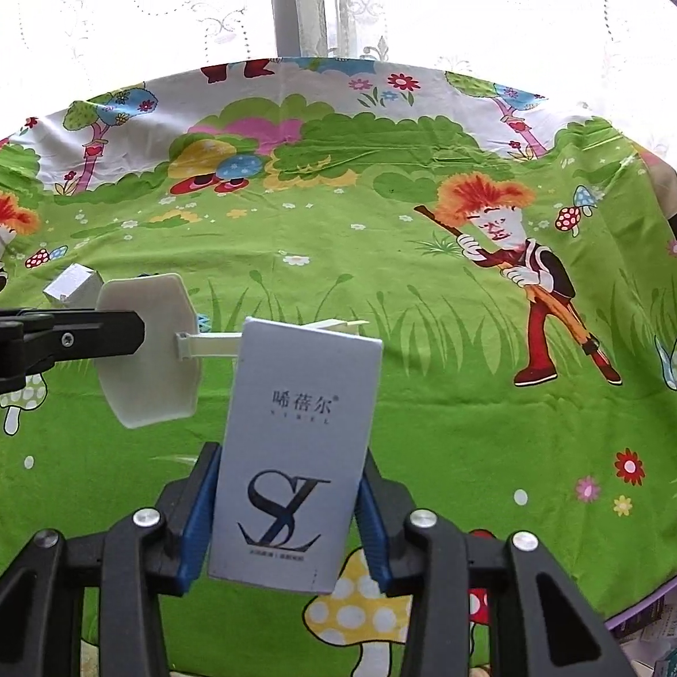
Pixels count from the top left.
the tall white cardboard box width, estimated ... 40 mm
